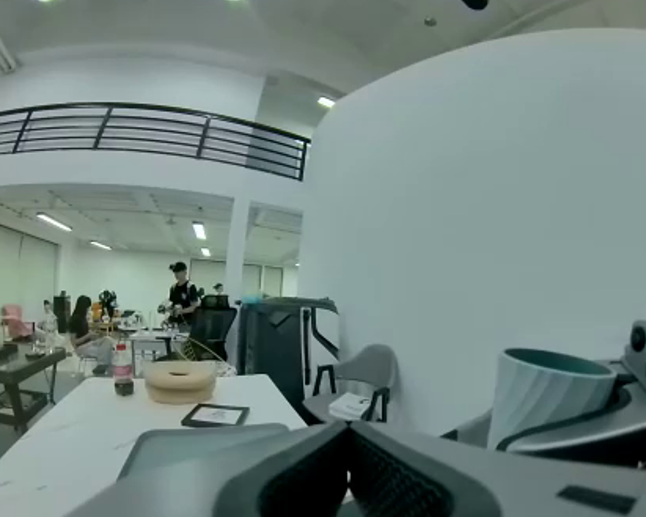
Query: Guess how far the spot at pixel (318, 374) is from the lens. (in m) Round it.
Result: 1.4 metres
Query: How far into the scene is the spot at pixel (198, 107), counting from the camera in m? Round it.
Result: 3.3 metres
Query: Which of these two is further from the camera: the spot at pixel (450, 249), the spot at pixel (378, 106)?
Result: the spot at pixel (378, 106)
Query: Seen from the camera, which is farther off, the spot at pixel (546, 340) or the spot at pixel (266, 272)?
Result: the spot at pixel (266, 272)
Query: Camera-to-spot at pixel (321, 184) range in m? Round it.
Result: 2.9 metres
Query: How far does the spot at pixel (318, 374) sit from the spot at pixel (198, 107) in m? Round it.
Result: 4.1 metres
